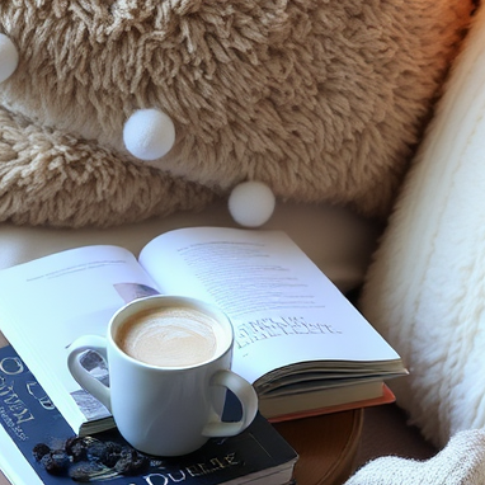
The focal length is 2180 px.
Judging by eye, the spot at <81, 342> is 1.37 m from the camera.
Judging by eye, the spot at <483, 376> is 1.51 m from the camera.
Judging by eye, the white ceramic mug at <165, 386> is 1.29 m from the camera.
Judging by eye, the open book at <227, 277> is 1.51 m from the camera.
Judging by eye, the blue book at <95, 484> is 1.30 m from the camera.
Judging by eye, the spot at <212, 24> is 1.56 m from the camera.
The estimated depth of the spot at <458, 319> from the camera is 1.55 m.
Measured point to point, the white ceramic mug at <165, 386> and the blue book at <95, 484> are 0.07 m apart.
